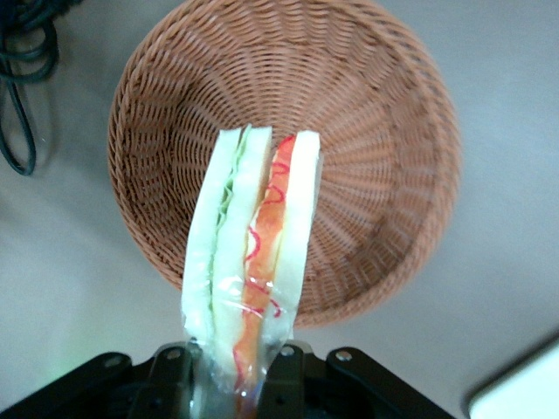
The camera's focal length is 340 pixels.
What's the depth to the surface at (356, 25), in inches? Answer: 9.5 in from the camera.
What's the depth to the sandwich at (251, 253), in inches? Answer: 4.9 in from the camera.
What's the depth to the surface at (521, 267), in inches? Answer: 12.9 in from the camera.
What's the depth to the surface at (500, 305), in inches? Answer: 13.5 in from the camera.
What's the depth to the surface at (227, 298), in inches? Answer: 4.7 in from the camera.
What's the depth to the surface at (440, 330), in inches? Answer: 14.3 in from the camera.
